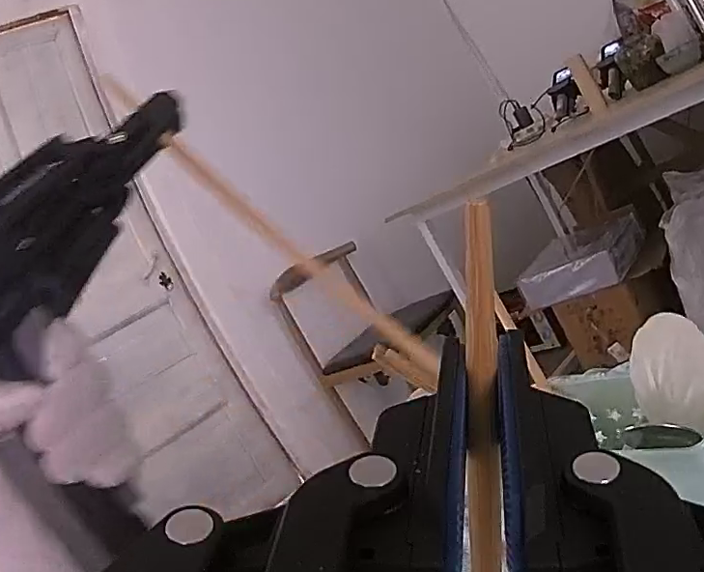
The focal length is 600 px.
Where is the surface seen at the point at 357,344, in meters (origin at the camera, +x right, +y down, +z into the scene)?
(0.015, 0.180, 1.833)

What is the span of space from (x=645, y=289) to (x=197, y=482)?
1.52 meters

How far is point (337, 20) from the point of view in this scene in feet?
7.45

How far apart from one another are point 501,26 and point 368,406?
176.7cm

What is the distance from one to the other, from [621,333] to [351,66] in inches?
58.44

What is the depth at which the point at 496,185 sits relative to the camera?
4.311 feet

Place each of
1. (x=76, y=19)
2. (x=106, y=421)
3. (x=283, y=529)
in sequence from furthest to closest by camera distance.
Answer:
(x=76, y=19)
(x=106, y=421)
(x=283, y=529)

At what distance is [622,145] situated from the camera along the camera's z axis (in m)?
2.07

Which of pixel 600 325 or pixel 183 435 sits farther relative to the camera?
pixel 183 435

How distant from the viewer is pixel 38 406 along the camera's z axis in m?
0.20

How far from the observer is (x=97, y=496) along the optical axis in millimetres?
196

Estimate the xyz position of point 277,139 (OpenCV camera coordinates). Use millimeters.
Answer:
(-272, -505, 2041)

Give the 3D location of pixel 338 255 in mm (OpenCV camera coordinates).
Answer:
(-46, -101, 1990)

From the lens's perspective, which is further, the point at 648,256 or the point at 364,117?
the point at 364,117

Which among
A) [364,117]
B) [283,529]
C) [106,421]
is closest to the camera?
[283,529]

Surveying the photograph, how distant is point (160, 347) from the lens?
191.5 centimetres

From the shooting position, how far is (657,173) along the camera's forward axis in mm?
1921

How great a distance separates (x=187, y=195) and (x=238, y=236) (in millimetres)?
213

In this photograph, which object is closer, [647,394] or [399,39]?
[647,394]

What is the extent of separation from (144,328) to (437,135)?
4.583ft

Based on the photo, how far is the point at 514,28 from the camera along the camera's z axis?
94.97 inches

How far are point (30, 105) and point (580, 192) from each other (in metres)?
1.94

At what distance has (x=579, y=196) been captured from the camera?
75.07 inches
